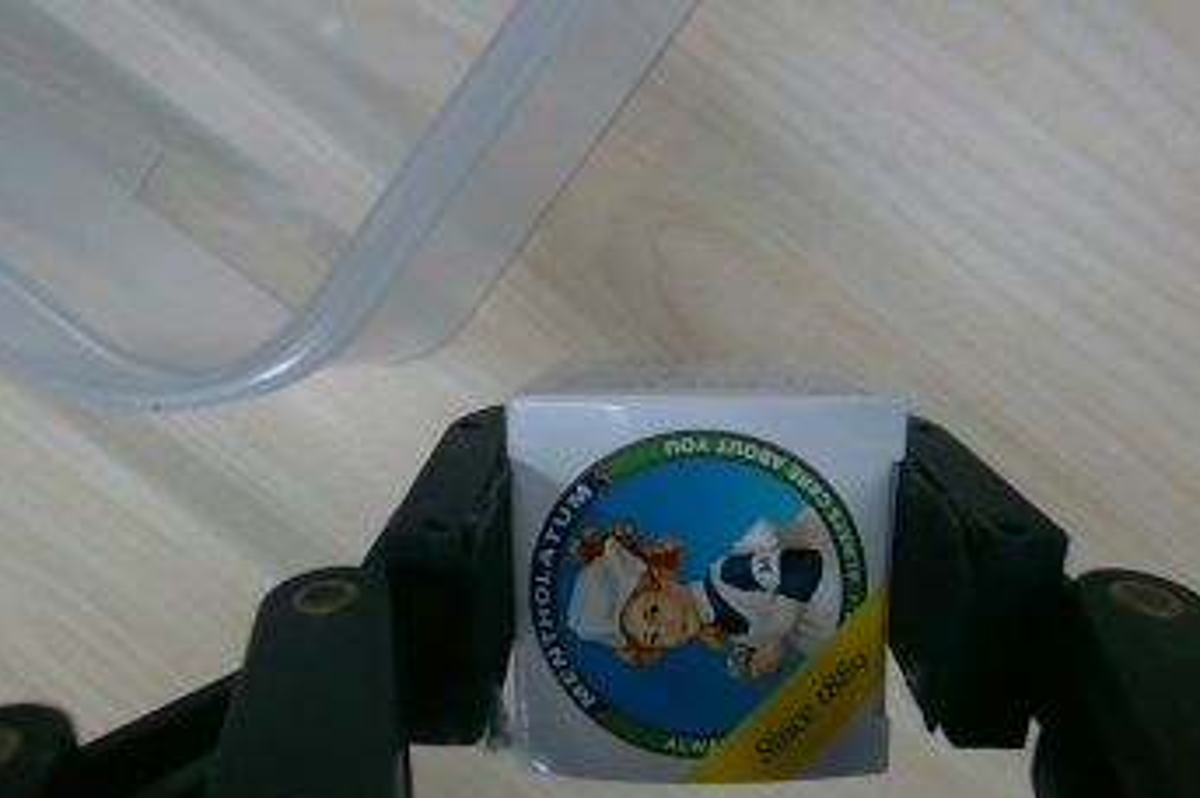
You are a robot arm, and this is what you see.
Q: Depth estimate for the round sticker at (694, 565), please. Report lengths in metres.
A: 0.081 metres
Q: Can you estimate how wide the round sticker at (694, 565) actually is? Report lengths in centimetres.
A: 3.6 centimetres
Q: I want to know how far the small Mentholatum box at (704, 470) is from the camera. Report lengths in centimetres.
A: 8.0 centimetres
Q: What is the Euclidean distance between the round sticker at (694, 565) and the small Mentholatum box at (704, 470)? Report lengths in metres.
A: 0.010 metres
